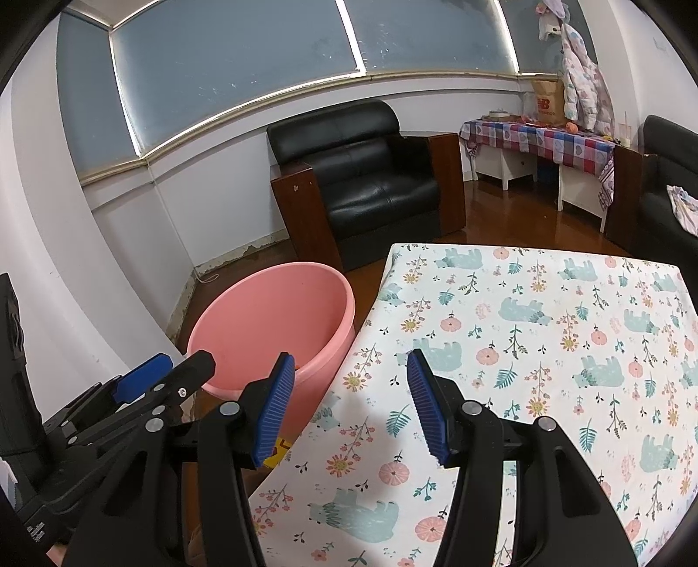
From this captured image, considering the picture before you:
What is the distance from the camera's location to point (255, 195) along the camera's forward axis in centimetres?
168.8

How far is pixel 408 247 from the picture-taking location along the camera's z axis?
40.1 centimetres

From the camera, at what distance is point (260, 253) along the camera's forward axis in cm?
183.3

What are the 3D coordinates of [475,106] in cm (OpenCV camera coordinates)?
(103.9, -150.6, 168.4)

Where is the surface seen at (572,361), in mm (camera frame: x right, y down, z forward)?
(219, 73, 190)

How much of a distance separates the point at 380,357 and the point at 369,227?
3.211 feet

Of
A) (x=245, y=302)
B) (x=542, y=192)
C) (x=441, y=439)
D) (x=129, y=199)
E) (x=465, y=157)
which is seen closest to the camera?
(x=441, y=439)

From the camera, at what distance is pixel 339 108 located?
1.426 m

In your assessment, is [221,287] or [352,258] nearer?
[352,258]

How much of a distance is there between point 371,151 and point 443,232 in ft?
2.099

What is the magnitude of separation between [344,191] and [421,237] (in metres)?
0.451

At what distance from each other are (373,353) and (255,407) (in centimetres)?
20.2

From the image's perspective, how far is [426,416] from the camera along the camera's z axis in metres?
0.082

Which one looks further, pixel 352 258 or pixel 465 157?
pixel 465 157

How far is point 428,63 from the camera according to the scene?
4.668 ft

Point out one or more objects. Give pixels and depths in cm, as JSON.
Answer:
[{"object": "floral bear-print cloth", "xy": [545, 340], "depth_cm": 22.2}, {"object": "pink bucket", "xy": [271, 323], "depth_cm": 42.6}]

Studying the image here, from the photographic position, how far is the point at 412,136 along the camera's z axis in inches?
46.02

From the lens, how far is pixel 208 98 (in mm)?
1208
